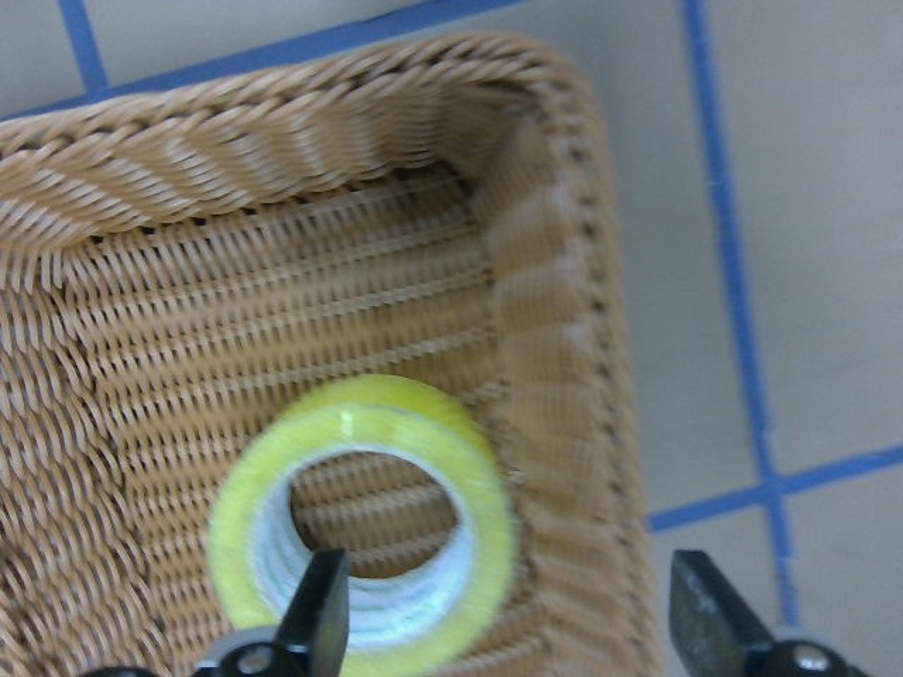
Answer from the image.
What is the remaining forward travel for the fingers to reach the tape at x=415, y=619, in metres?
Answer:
0.083m or so.
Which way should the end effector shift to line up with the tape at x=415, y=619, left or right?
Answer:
Left, as far as I can tell.
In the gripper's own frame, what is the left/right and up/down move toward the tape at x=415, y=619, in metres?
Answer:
Shift 0.028m left and 0.059m down.
